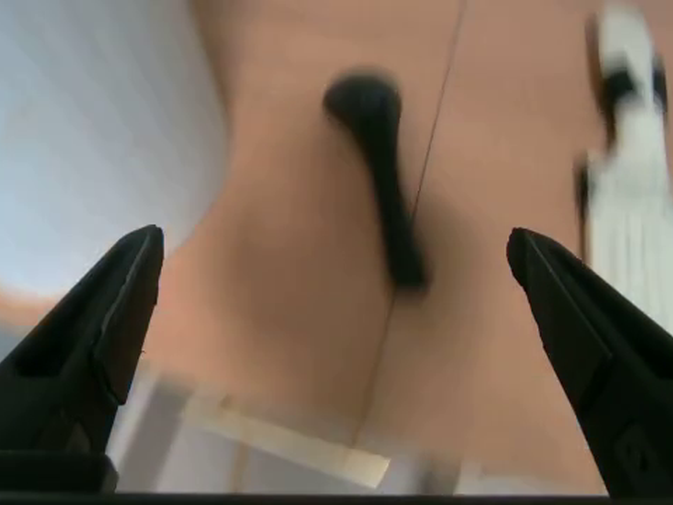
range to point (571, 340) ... 10 cm
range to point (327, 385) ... 22 cm
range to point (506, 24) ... 34 cm
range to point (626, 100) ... 28 cm
